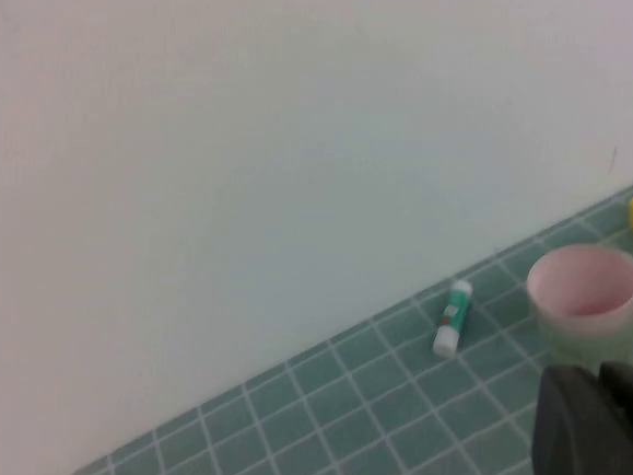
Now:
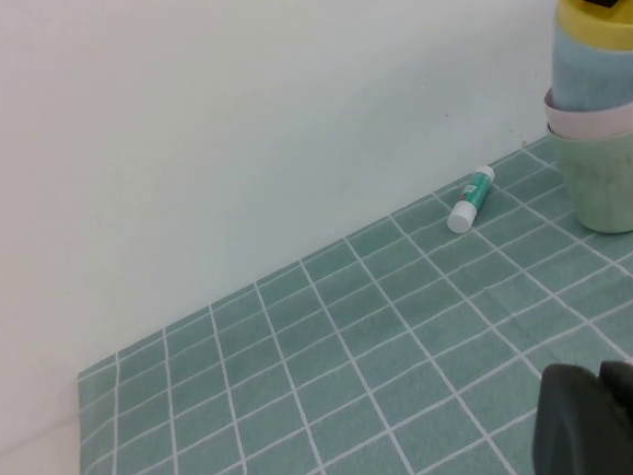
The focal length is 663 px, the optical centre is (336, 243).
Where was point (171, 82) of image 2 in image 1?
[175, 226]
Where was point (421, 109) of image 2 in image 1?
[409, 230]
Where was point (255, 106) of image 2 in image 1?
[254, 240]
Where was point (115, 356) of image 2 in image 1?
[108, 459]
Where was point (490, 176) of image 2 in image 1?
[469, 292]
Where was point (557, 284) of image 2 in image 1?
hidden
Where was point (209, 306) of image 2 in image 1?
[198, 409]
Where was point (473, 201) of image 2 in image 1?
[456, 327]
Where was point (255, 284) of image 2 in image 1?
[243, 386]
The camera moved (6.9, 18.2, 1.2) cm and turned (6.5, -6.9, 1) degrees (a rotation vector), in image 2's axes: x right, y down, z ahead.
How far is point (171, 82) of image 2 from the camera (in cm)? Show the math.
Match in image 1: (175, 226)
Lens distortion: small
Corrected for the turn = (175, 226) rotated by (-6.5, 6.9, -1) degrees = (258, 303)
Shift in y = 303 - 82 = 221 px
Pixels from centre = 303 - 243 = 60 px
Depth = (focal length · move down - pixels from centre · move ahead) / shift = (663 · 18.2 - 60 · 1.2) / 221 = (12066.6 - 72) / 221 = 11994.6 / 221 = 54.3 cm
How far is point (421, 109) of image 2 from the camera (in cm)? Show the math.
Match in image 1: (409, 230)
Lens distortion: small
Corrected for the turn = (409, 230) rotated by (-6.5, 6.9, -1) degrees = (492, 304)
Shift in y = 304 - 109 = 195 px
Pixels from centre = 304 - 243 = 61 px
Depth = (focal length · move down - pixels from centre · move ahead) / shift = (663 · 18.2 - 61 · 1.2) / 195 = (12066.6 - 73.2) / 195 = 11993.4 / 195 = 61.5 cm
